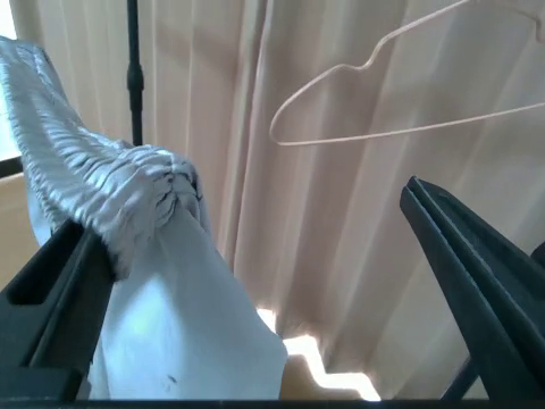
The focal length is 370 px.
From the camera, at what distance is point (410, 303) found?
2.870 ft

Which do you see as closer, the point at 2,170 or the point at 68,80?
the point at 68,80

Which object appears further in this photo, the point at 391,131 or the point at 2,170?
the point at 2,170

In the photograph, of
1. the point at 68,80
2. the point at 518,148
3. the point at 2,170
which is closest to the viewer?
the point at 518,148

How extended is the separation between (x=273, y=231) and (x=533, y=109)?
62.0 centimetres

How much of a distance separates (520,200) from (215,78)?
0.694 metres

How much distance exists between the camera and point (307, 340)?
1.113 metres

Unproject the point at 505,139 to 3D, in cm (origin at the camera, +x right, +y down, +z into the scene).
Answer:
(38.9, -10.9, 64.9)

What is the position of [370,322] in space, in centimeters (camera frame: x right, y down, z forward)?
(24.7, 29.9, 96.1)

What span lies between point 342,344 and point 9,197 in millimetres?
1546

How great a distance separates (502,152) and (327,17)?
39.9 centimetres

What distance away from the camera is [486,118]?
0.651 meters

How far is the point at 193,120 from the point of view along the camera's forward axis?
101.4 cm

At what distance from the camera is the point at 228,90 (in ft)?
2.986

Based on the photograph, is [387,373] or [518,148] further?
[387,373]

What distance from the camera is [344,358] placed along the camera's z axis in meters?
1.060

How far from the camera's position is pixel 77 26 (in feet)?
3.646

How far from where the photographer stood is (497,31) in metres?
0.597

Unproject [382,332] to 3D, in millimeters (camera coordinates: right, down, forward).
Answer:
(273, 322, 953)

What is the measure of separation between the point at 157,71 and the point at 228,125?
26.9 centimetres

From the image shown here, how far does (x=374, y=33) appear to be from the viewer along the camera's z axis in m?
0.690

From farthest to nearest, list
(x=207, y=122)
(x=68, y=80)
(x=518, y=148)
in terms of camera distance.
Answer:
(x=68, y=80) > (x=207, y=122) > (x=518, y=148)

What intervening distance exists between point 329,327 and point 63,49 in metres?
1.246
